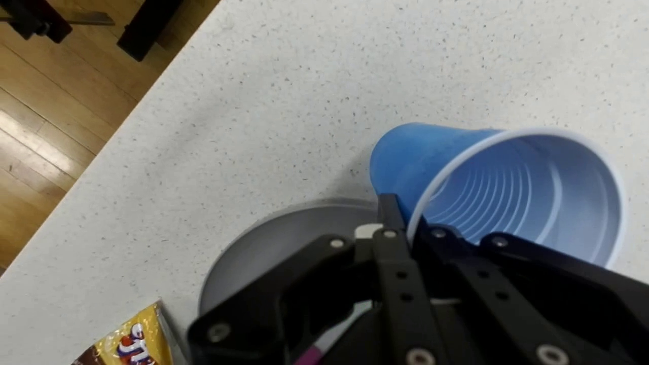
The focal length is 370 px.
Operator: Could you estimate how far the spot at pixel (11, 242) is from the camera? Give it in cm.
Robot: Roughly 128.9 cm.
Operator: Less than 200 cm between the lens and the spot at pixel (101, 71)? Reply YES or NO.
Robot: YES
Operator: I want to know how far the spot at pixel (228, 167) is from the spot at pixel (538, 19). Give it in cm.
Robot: The distance is about 28.2 cm.
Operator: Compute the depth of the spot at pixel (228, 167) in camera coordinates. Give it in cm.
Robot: Looks like 32.6 cm.
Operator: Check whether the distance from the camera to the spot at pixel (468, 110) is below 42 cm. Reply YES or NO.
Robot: YES
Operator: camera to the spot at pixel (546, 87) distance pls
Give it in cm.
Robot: I'd estimate 31.7 cm.
